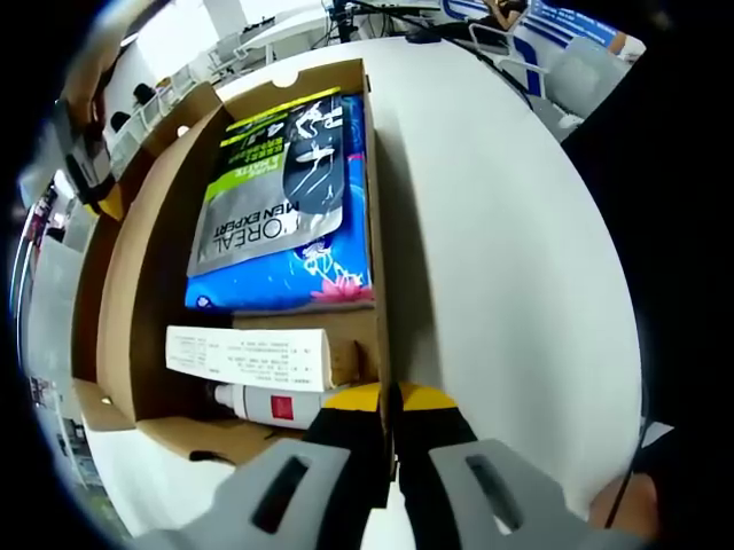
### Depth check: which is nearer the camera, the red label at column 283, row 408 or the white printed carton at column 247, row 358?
The white printed carton sits closer.

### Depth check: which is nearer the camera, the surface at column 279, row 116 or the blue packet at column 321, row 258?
The blue packet at column 321, row 258 sits closer.

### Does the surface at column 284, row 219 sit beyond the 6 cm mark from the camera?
yes

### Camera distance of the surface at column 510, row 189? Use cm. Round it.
Maybe 19 cm.

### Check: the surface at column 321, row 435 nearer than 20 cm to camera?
yes

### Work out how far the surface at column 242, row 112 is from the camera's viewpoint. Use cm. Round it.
That's 17 cm.

